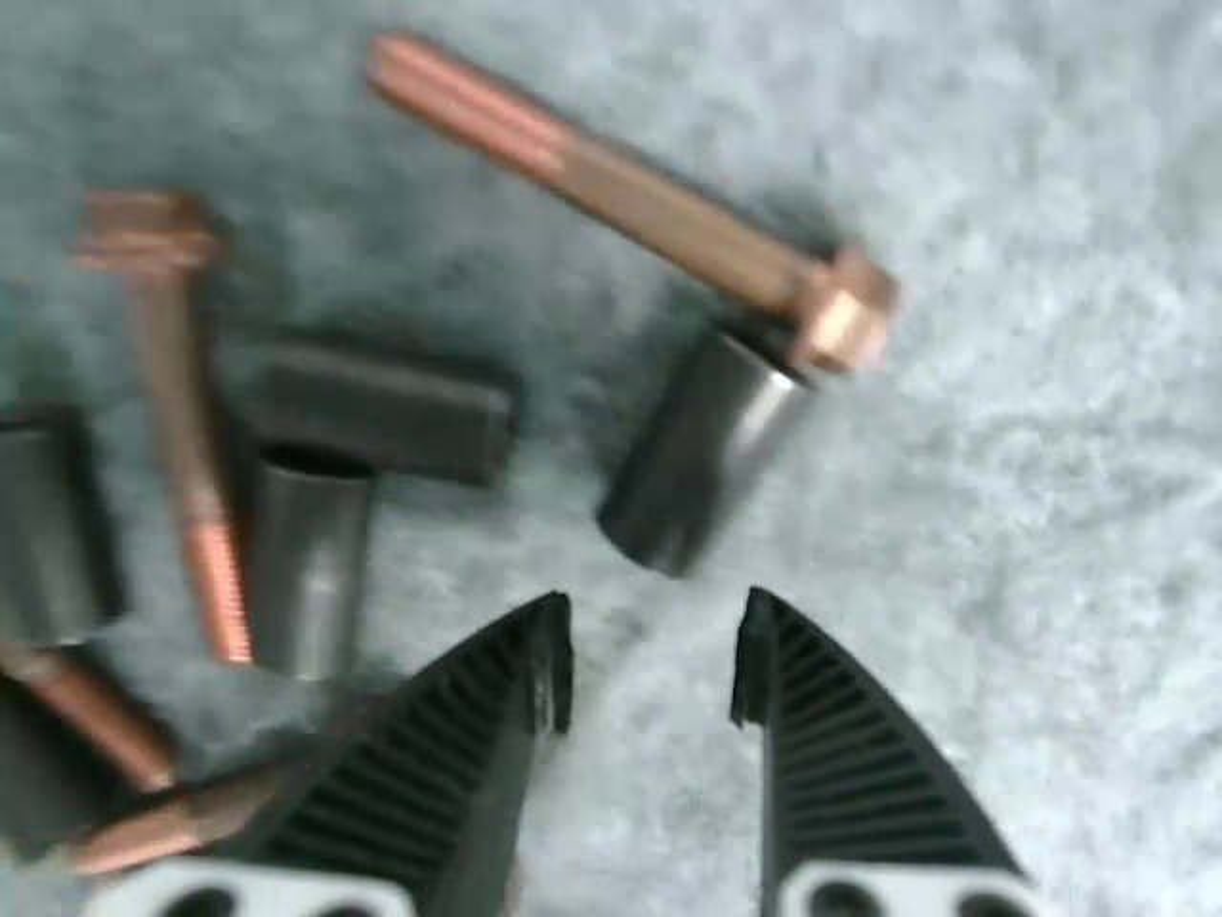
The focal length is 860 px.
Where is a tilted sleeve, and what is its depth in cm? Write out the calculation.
Pixel: (695, 451)
Opposite edges: (649, 416), (752, 488)
Span in the image = sqrt((752 - 649)**2 + (488 - 416)**2) = 126 px
Real span ~ 1.8 cm
Depth = focal length * real span / span in the image = 860 * 1.8 / 126 = 12.3 cm
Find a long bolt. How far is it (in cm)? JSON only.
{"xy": [631, 191], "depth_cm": 11.3}
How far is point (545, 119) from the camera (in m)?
0.112
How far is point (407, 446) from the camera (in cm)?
11.9
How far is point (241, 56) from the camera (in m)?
0.117
